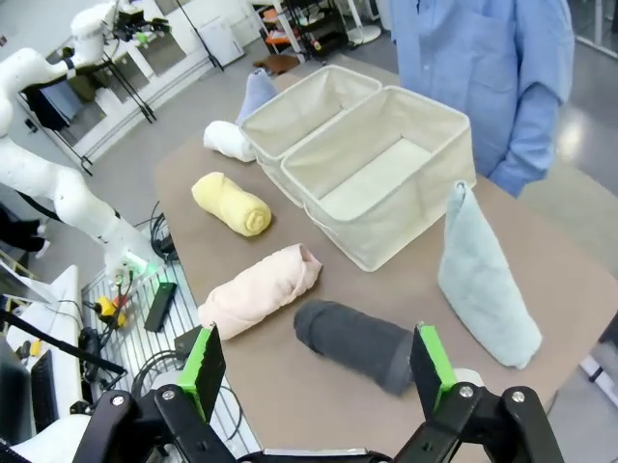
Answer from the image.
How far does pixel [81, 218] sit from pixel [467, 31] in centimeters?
101.8cm
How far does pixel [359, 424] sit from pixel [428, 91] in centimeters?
68.5cm
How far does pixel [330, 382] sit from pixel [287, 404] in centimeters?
7.9cm
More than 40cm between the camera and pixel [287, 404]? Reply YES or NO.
YES
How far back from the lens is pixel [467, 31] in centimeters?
51.8cm
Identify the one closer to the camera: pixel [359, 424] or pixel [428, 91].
Pixel [359, 424]
